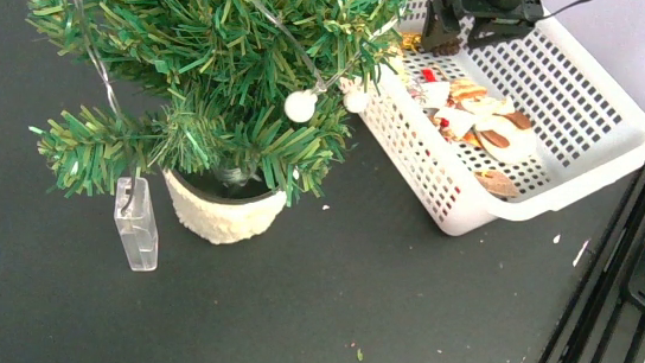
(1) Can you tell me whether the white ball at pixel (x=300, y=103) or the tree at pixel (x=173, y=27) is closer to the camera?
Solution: Pretty sure it's the tree.
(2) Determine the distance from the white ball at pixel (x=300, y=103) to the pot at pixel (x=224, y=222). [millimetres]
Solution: ~141mm
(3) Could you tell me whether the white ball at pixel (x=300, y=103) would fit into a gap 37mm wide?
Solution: Yes
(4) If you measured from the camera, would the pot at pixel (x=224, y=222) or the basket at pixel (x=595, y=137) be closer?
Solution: That's the pot.
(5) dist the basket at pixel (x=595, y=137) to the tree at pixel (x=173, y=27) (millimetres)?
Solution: ~460mm
